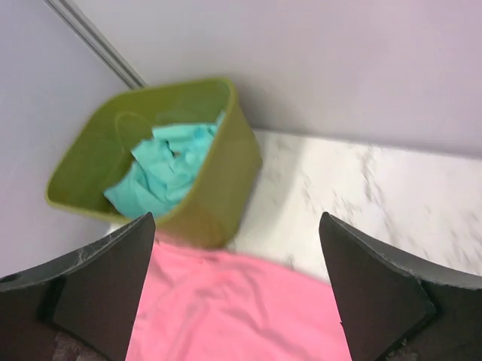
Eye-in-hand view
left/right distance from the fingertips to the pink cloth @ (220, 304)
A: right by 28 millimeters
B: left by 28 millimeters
B
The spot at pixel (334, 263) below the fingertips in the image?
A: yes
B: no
A
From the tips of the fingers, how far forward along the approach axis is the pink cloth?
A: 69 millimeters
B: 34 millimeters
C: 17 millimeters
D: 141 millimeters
A
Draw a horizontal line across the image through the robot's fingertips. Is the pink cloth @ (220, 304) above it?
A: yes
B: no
B
